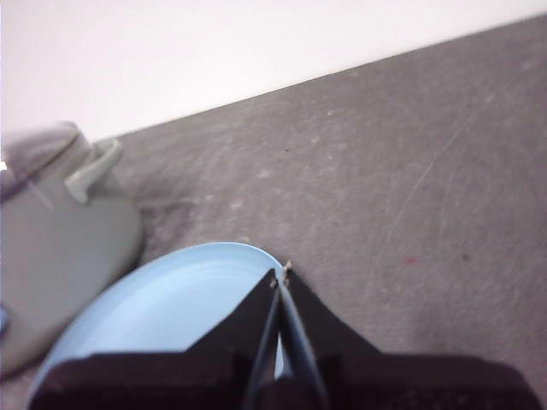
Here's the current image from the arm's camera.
The lid located at (31, 149) sits on which side of the fingers, left or right?
left
Would moving the gripper 20 centimetres in its pointing direction leave it still before the lid located at (31, 149)?
yes
